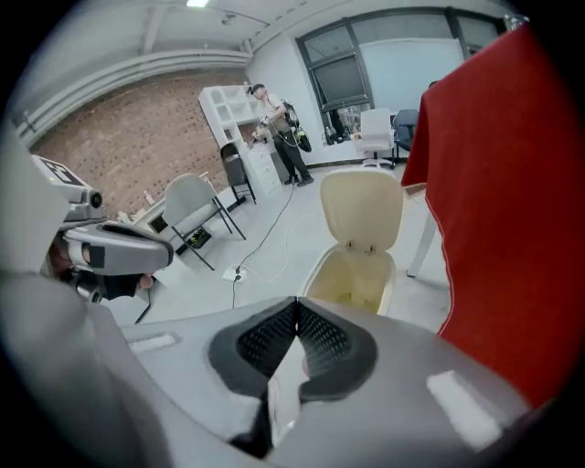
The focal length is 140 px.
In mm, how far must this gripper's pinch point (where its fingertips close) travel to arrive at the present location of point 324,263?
308

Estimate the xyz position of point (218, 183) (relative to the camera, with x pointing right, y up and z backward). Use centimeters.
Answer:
(-125.1, 73.4, -197.8)

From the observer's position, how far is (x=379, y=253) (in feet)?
1.126

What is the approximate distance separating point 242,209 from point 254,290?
1516 millimetres

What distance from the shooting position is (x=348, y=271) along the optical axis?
1.484 feet

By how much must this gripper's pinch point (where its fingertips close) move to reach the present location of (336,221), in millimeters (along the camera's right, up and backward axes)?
(114, 73, -249)

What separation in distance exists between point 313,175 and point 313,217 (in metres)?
1.341

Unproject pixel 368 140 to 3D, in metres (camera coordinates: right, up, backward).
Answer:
(1.057, 1.295, -1.675)

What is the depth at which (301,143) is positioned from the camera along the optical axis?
1832 mm

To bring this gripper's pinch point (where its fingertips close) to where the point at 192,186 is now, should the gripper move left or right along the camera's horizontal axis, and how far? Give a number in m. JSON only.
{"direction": "left", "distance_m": 0.742}

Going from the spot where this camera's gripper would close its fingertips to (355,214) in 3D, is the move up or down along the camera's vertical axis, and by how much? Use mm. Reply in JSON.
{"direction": "up", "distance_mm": 87}

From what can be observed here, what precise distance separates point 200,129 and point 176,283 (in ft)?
6.959

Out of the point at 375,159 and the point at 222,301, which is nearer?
the point at 222,301

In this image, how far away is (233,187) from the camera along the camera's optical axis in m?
2.143

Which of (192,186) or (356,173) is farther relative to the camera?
(192,186)

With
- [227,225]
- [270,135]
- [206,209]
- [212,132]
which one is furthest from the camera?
[270,135]

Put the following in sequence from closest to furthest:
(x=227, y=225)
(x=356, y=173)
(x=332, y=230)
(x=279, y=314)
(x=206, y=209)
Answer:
(x=279, y=314) < (x=356, y=173) < (x=332, y=230) < (x=206, y=209) < (x=227, y=225)

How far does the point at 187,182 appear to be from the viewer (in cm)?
79.4

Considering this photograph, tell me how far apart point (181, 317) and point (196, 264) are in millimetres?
613

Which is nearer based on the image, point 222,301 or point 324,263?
point 324,263

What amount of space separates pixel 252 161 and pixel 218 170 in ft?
2.230

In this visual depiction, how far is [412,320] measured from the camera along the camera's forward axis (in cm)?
43.2

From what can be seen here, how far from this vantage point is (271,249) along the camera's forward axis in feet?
3.688

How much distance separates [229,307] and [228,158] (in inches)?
77.12

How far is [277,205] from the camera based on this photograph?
1.766 metres

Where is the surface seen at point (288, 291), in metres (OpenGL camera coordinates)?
(-0.047, -0.368, -0.775)

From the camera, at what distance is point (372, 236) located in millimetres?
325
